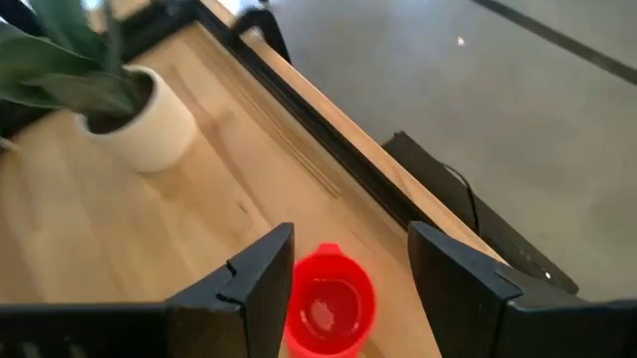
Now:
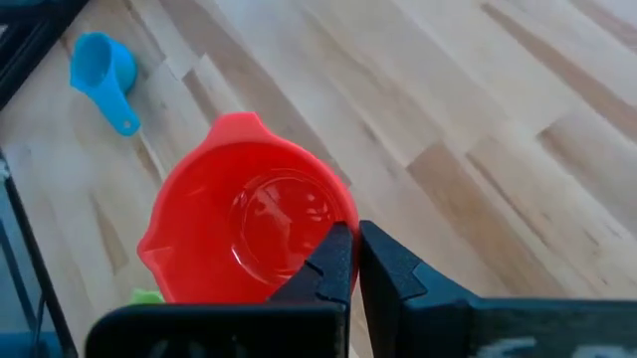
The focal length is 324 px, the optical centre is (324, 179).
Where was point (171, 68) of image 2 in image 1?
out of view
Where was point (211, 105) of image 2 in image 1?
out of view
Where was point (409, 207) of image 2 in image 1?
out of view
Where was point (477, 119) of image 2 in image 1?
out of view
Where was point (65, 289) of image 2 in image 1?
out of view
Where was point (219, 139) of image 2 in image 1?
moved
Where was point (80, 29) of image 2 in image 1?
out of view
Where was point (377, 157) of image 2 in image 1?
out of view
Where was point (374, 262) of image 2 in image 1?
on the gripper
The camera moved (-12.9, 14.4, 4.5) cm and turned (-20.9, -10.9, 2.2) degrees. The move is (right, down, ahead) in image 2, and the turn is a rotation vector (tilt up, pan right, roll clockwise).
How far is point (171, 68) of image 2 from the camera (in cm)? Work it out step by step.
Same point in image 1: out of view, so can't triangulate
Depth by eye ≈ 39.3 cm
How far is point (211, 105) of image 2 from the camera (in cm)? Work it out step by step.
Same point in image 1: out of view, so can't triangulate
Depth by eye ≈ 36.7 cm
